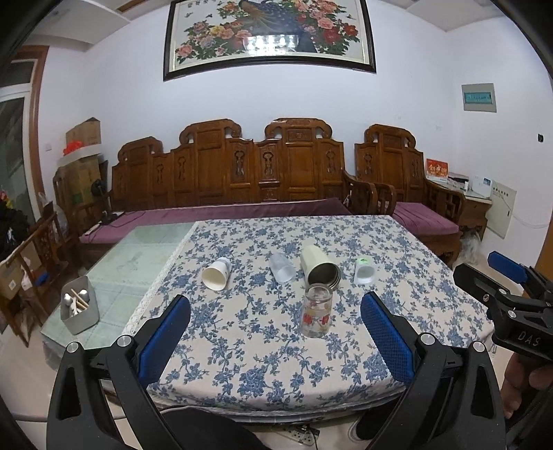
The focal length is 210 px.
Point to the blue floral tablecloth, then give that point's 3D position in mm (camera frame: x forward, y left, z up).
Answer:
(262, 352), at (373, 27, -231)

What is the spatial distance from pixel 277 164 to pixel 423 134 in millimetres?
1405

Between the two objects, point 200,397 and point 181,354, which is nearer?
point 200,397

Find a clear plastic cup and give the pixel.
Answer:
(282, 267)

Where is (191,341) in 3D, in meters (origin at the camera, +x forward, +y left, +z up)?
(0.389, 0.180, -0.226)

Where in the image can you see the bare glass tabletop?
[138,256]

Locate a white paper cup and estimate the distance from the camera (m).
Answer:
(216, 273), 0.532 m

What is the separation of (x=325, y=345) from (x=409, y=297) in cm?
28.2

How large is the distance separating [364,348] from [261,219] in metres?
0.739

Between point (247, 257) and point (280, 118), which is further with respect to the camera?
point (280, 118)

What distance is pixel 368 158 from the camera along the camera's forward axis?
1.539 metres

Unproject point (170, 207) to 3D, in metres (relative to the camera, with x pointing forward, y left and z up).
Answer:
(1.625, 0.886, 0.237)

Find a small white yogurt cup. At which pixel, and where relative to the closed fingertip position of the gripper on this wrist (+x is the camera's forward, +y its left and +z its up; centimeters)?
(363, 271), offset (40.8, -23.7, -6.3)

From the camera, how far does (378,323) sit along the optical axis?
3.56 inches

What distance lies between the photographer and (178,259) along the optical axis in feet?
2.245

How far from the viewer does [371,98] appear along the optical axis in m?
1.378

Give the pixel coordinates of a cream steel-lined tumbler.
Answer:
(318, 265)

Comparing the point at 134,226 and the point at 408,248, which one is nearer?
the point at 408,248

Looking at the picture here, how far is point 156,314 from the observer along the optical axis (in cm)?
45.3

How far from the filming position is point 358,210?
1283mm

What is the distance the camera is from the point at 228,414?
11.47 inches

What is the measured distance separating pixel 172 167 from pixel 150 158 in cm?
26.2

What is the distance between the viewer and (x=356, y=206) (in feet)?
4.328
